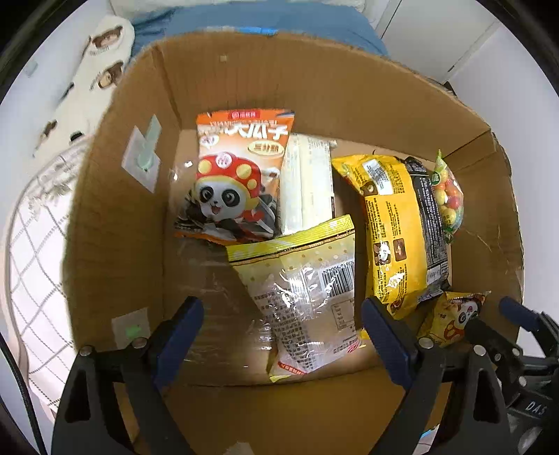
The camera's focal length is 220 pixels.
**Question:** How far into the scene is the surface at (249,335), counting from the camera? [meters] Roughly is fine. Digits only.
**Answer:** 0.16

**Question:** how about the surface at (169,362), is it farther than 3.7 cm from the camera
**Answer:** yep

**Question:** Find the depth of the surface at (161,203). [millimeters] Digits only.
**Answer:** 152

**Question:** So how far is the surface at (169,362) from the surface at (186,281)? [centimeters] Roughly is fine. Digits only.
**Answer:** 10

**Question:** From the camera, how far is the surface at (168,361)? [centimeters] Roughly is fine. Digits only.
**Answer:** 7

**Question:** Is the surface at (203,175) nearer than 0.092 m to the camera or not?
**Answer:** nope

